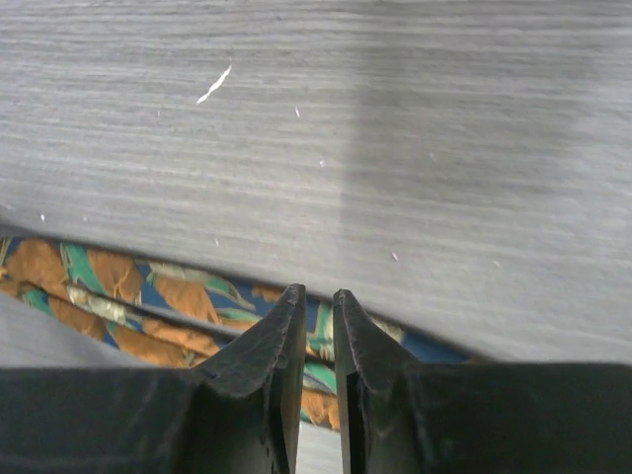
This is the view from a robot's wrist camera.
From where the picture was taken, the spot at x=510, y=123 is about 15.9 cm away.
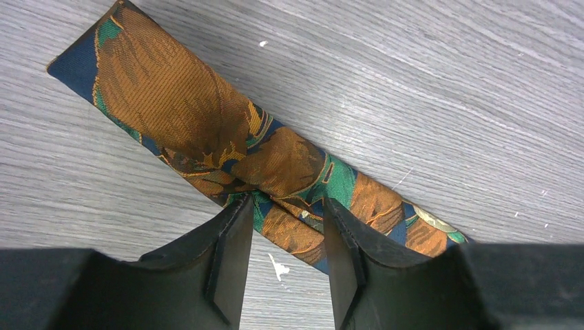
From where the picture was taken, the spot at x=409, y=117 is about 15.4 cm away.
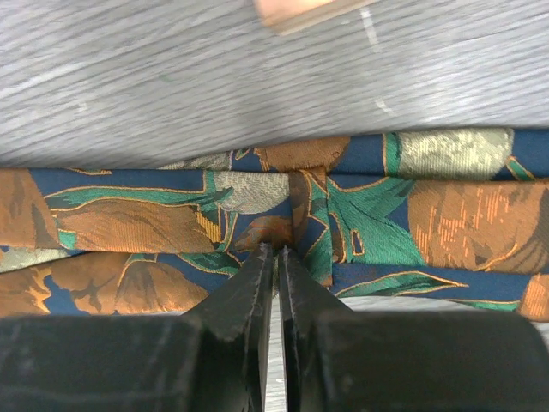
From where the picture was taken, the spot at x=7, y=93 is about 14.0 cm away.
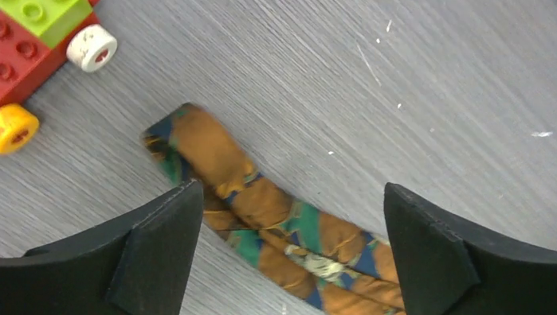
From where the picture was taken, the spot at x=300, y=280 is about 24.5 cm away.
